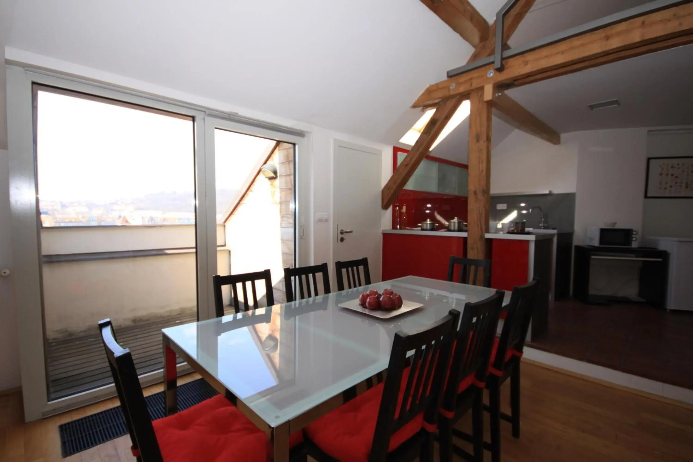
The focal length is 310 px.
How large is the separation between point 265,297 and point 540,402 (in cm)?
262

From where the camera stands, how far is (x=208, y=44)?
219 centimetres

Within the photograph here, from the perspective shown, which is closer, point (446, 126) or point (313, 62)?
point (313, 62)

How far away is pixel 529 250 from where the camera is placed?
9.48ft

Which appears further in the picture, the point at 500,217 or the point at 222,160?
the point at 500,217

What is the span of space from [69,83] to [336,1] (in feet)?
6.09

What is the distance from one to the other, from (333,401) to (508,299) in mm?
1393

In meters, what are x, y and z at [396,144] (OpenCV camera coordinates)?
(0.68, -1.17, 4.27)

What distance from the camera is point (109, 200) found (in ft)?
7.85

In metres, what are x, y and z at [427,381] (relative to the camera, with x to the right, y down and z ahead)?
(0.29, 0.53, 1.11)

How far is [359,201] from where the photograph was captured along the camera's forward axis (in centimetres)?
385

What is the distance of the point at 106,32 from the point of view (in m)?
1.89

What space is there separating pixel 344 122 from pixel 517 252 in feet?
7.25

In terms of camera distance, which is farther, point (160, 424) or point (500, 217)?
point (500, 217)

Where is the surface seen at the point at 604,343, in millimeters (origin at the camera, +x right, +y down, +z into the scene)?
(2329, 1019, 2830)

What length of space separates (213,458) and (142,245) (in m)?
2.46

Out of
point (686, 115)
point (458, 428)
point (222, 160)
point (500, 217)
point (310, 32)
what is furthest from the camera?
point (500, 217)

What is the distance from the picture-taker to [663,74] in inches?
122

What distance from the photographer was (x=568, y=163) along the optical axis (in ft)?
16.0

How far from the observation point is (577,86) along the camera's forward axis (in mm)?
3490

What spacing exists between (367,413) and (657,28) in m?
3.13

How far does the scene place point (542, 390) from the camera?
2.35m

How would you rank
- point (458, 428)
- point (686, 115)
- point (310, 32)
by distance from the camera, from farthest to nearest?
point (686, 115), point (310, 32), point (458, 428)
